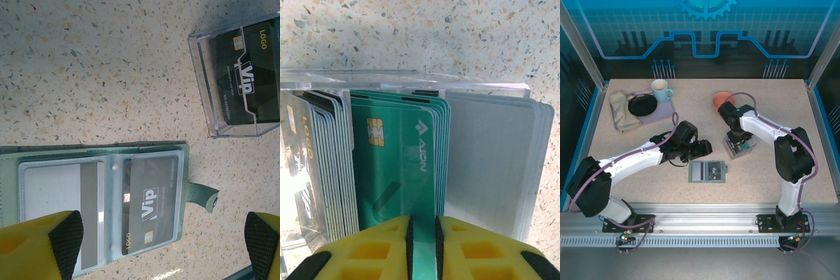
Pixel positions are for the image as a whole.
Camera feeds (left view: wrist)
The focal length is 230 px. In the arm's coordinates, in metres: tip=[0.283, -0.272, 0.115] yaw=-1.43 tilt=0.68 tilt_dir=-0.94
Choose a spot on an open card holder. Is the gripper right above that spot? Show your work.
Open card holder: pixel (8, 175)
Spot straight below the gripper: (91, 168)
Offset right in the image ≈ -0.051 m
Offset up in the image ≈ 0.002 m
Image right, in the arm's axes = (cos(yaw), sin(yaw)) = (cos(-1.43), sin(-1.43)) = (0.140, -0.990)
Image up, in the arm's axes = (-sin(yaw), cos(yaw)) = (0.990, 0.140)
Move = offset right · image right + offset up · image up = -0.051 · (0.140, -0.990) + 0.002 · (0.990, 0.140) = (-0.005, 0.051) m
Target = tip + move = (0.283, -0.272) + (-0.005, 0.051) = (0.278, -0.221) m
Length of the move = √((-0.005)² + 0.051²) = 0.051 m
Lined up (within 0.02 m)? 0.051 ≥ 0.02, so no
